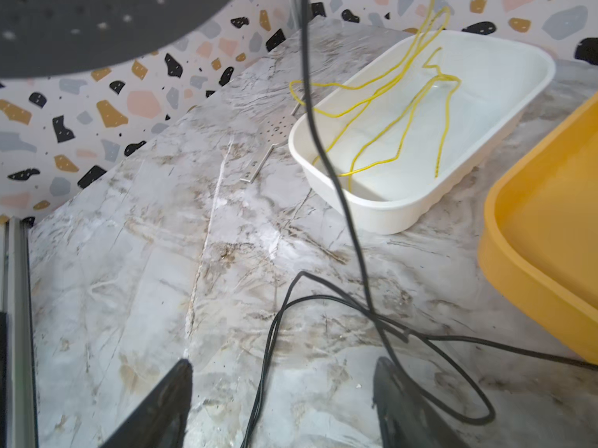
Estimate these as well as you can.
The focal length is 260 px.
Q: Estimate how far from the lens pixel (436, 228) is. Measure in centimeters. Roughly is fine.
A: 26 cm
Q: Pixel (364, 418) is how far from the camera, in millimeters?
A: 200 mm
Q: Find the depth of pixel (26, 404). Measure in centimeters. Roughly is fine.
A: 26 cm
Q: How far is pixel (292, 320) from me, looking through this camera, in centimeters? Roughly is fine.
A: 25 cm
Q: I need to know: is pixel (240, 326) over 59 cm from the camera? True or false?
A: false
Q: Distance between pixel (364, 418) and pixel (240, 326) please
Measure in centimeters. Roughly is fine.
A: 13 cm
